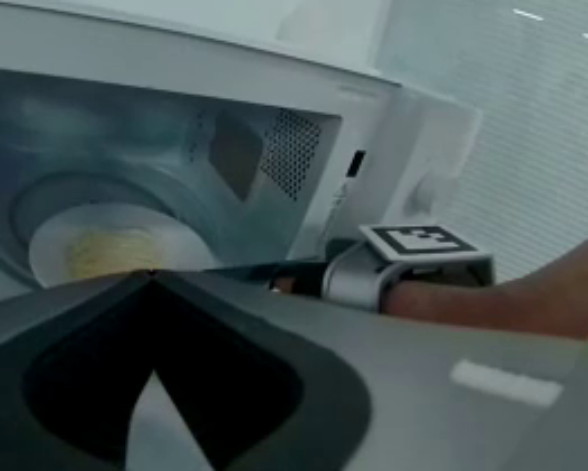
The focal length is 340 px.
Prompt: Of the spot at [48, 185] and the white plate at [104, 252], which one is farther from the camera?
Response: the spot at [48, 185]

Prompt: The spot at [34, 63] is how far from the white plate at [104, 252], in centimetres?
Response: 17.3 cm

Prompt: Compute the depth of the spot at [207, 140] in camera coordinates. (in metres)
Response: 0.399 m

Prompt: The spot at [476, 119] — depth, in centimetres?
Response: 28.8 cm

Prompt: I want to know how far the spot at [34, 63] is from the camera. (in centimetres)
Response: 10.9 cm

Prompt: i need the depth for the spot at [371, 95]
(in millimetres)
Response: 240 mm

